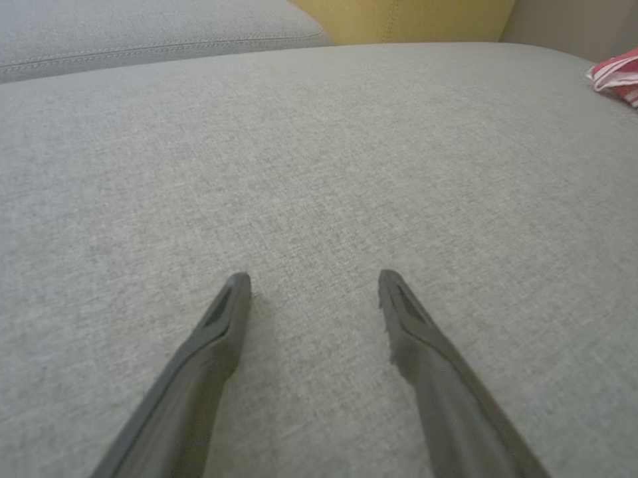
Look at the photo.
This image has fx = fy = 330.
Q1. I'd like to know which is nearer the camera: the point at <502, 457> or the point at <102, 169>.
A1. the point at <502, 457>

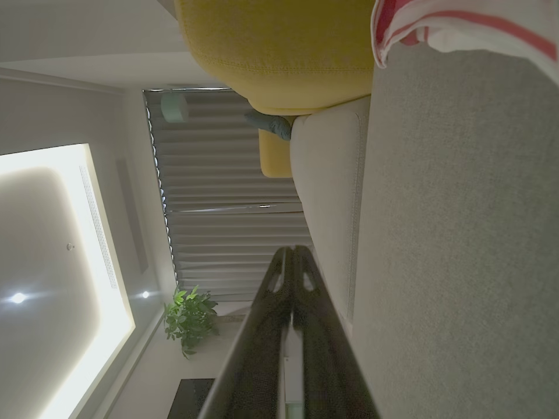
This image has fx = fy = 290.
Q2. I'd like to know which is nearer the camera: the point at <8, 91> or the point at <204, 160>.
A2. the point at <8, 91>

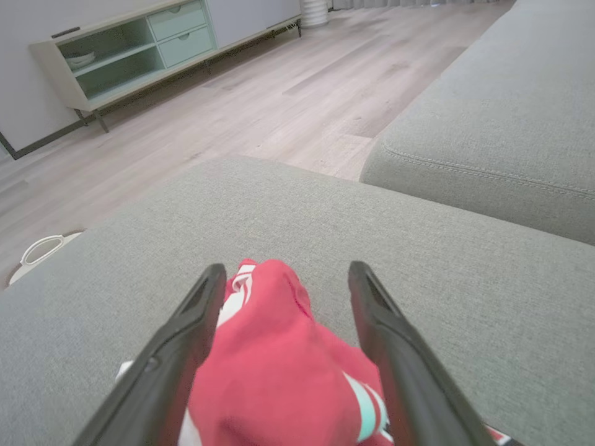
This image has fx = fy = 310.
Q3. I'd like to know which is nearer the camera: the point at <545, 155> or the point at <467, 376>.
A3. the point at <467, 376>

